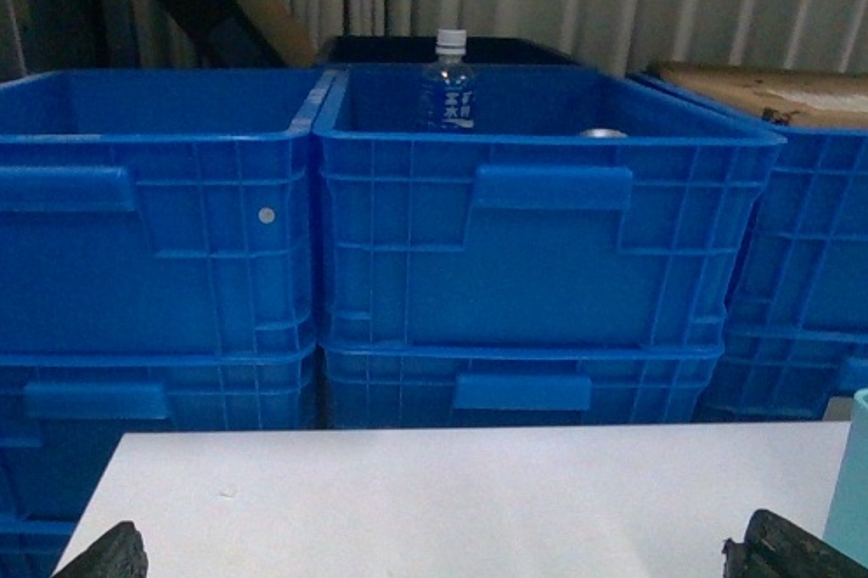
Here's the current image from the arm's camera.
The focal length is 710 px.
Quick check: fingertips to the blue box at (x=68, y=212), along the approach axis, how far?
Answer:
Around 37.9 centimetres
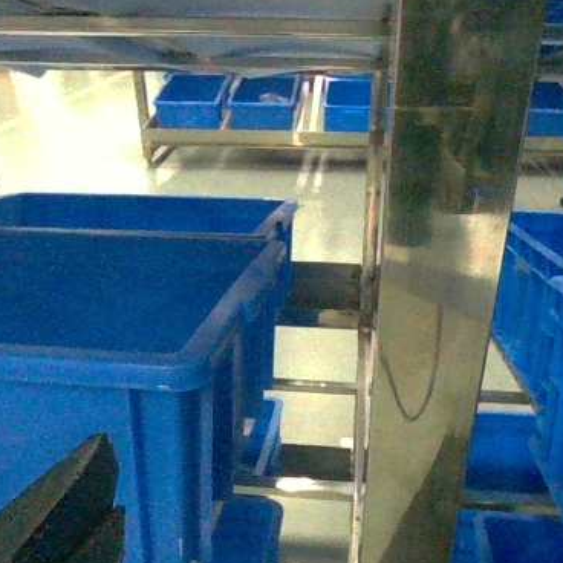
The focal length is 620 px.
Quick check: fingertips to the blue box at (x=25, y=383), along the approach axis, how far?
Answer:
Around 20.0 centimetres
